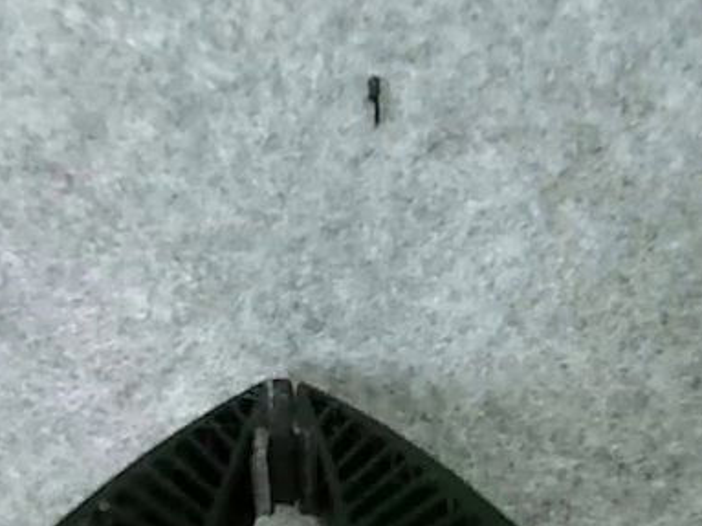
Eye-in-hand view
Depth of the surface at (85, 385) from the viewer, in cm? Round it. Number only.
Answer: 16
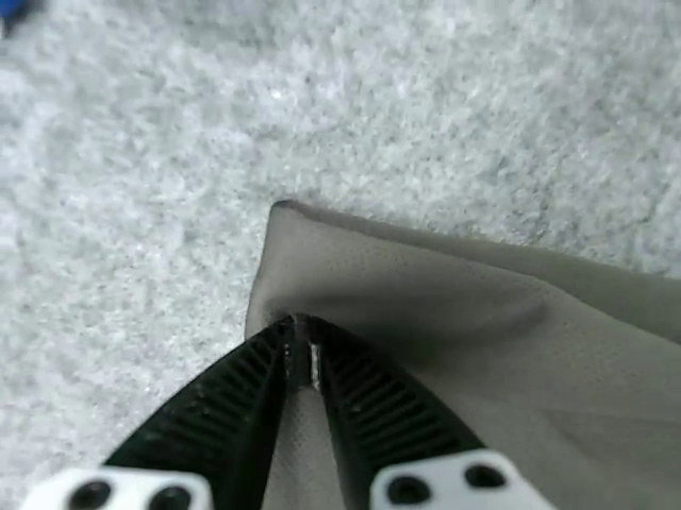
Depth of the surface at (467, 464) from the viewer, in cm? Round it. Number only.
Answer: 8
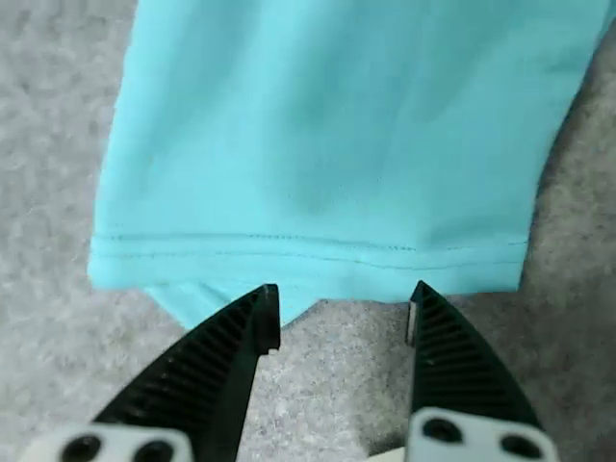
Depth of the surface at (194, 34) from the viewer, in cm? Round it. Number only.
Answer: 15
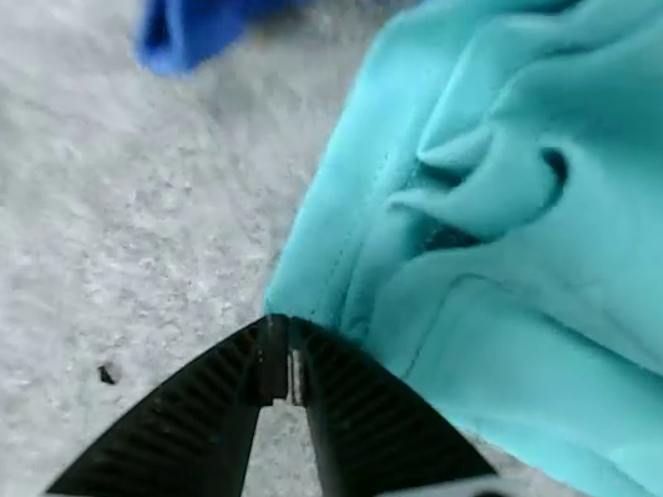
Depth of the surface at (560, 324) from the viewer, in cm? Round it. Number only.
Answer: 13
